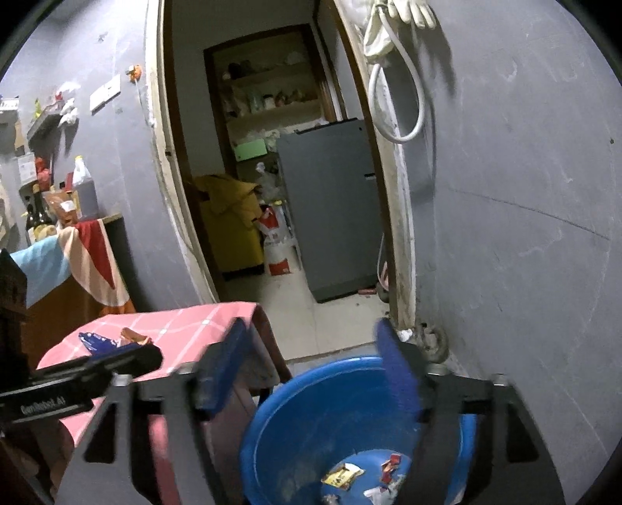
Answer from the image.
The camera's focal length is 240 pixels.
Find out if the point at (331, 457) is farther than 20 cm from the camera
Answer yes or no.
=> Yes.
